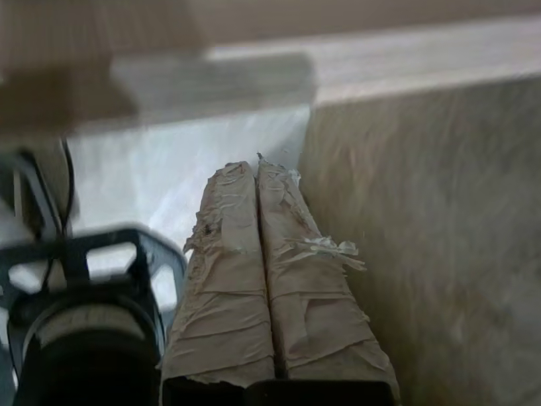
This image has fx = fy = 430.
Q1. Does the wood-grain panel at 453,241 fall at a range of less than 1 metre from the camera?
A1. yes

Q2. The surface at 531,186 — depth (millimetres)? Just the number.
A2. 436

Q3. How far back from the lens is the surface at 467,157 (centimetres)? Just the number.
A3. 50.2

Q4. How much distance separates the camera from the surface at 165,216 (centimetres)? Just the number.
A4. 88.9

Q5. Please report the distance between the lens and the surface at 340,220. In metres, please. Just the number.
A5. 0.794

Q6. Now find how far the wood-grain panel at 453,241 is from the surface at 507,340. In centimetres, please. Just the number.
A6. 11.9

